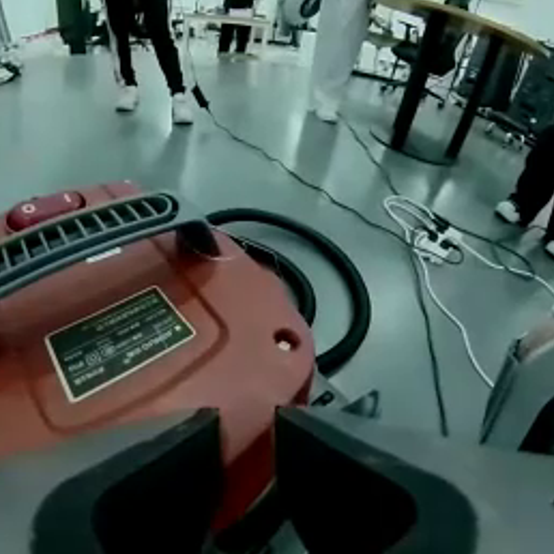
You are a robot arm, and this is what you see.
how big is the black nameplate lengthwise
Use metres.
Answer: Around 0.062 m.
